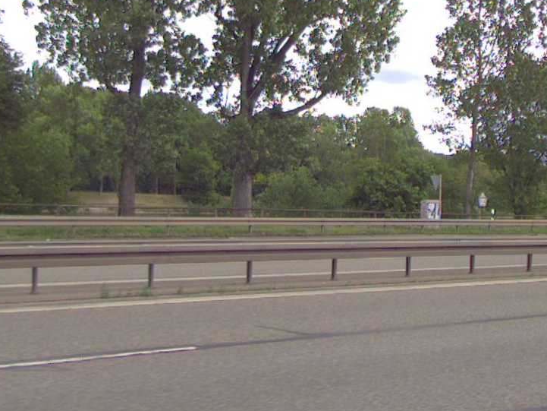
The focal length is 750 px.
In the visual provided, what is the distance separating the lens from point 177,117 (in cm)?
3850

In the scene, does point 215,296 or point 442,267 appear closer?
point 215,296

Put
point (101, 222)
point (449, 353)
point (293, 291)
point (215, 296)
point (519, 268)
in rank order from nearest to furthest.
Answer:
point (449, 353) < point (215, 296) < point (293, 291) < point (519, 268) < point (101, 222)

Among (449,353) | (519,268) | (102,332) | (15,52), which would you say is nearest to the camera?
(449,353)

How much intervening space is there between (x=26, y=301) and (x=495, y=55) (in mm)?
44977

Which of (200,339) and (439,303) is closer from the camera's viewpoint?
(200,339)

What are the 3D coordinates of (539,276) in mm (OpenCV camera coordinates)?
(5403, 1405, 15496)

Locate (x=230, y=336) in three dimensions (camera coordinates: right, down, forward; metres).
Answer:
(-0.48, 1.36, 8.07)

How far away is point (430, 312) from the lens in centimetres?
1020

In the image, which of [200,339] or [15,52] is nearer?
[200,339]

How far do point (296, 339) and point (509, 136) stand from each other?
4857 centimetres

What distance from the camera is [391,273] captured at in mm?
14849

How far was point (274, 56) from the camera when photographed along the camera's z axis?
40867 mm

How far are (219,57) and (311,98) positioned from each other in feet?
26.0

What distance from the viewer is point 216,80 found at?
129 ft

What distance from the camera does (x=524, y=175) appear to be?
55.1 meters

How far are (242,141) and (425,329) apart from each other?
30.2 meters

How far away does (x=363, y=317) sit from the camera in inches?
379

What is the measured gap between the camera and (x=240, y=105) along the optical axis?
4011 cm

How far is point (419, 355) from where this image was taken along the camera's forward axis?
7.29 m

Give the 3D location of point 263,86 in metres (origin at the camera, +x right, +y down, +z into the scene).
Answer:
(-0.56, -5.95, 39.04)

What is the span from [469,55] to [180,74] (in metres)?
20.1

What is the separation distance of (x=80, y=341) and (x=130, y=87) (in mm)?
30741
